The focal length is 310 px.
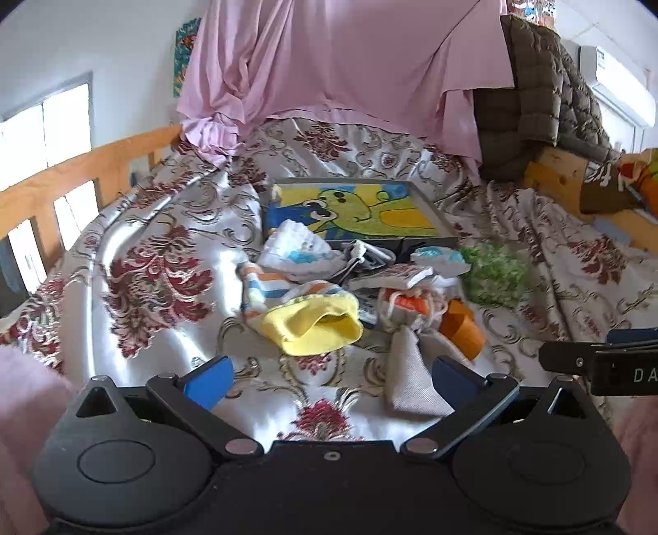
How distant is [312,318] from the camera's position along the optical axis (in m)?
0.288

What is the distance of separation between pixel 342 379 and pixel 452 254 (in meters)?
0.209

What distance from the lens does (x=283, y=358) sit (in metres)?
0.289

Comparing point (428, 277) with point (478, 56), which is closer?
point (428, 277)

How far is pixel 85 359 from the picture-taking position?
19.6cm

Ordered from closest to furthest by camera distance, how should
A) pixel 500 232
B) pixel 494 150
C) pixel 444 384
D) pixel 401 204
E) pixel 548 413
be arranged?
pixel 548 413, pixel 444 384, pixel 500 232, pixel 401 204, pixel 494 150

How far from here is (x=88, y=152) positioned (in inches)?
14.71

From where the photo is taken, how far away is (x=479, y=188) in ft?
2.825

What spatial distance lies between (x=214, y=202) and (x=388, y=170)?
0.472 metres

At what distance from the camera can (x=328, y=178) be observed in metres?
0.702

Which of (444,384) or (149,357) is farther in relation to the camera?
(149,357)

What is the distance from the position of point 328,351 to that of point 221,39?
1.265 m

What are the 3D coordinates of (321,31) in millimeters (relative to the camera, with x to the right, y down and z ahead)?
(-45, -958, 878)

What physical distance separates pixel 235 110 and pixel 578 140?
1176 millimetres

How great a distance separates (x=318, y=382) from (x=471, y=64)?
1095 millimetres

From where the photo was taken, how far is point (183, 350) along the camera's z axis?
0.256m

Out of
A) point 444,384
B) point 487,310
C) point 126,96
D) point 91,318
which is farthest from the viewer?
point 126,96

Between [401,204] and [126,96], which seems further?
[126,96]

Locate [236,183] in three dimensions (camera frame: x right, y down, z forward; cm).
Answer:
(-21.5, -22.4, 63.9)

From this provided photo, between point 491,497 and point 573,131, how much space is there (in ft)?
3.800

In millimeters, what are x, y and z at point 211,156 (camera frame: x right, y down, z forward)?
(-319, -335, 714)

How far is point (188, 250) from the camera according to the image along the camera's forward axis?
1.113ft

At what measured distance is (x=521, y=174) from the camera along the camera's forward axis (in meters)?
0.823
